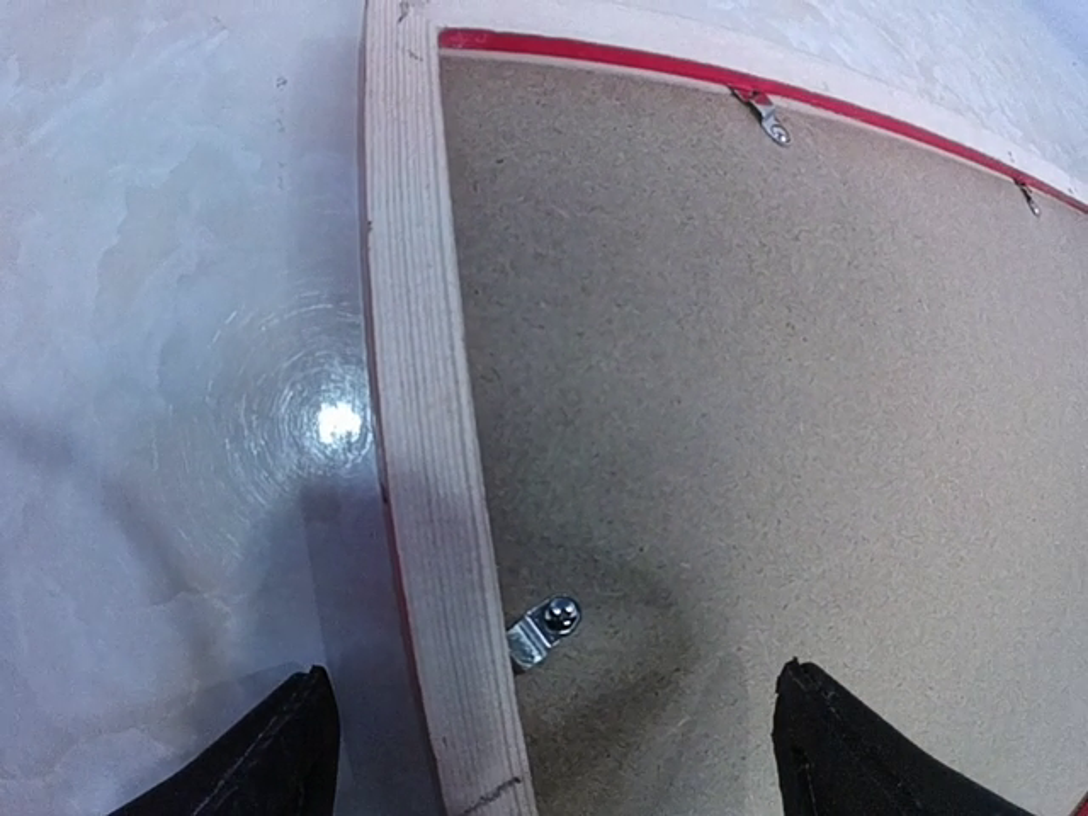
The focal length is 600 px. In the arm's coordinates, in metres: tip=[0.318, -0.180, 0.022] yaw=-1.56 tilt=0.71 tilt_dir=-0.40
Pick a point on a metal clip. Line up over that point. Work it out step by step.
Metal clip: at (553, 619)
Spot straight below the gripper: (544, 699)
Error right in the image ~ 0.001 m
Error up in the image ~ 0.015 m
Image right, in the arm's axes = (cos(yaw), sin(yaw)) = (cos(-1.56), sin(-1.56)) = (0.011, -1.000)
Image up, in the arm's axes = (-sin(yaw), cos(yaw)) = (1.000, 0.011)
Move = error right * image right + error up * image up = 0.001 * (0.011, -1.000) + 0.015 * (1.000, 0.011) = (0.015, -0.001) m
New position = tip + move = (0.318, -0.180) + (0.015, -0.001) = (0.333, -0.181) m
Distance to move = sqrt(0.015**2 + (-0.001)**2) = 0.015 m
Lined up to begin with (within 0.02 m)? 0.015 < 0.02, so yes
